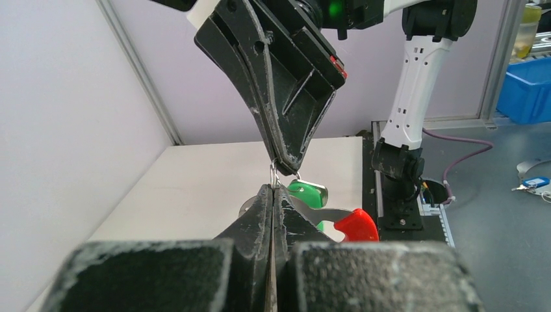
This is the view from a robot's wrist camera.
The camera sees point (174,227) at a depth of 70.7 cm.
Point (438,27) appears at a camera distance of 42.3 cm.
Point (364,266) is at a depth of 3.2 cm.
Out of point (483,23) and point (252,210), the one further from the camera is point (483,23).
